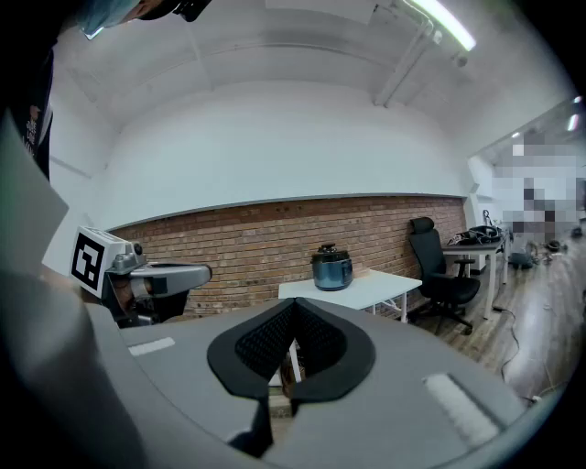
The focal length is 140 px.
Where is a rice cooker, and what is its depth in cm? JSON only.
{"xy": [330, 267], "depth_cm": 77.6}
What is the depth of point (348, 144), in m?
1.17
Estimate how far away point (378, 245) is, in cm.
122.9
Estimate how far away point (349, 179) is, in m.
1.12
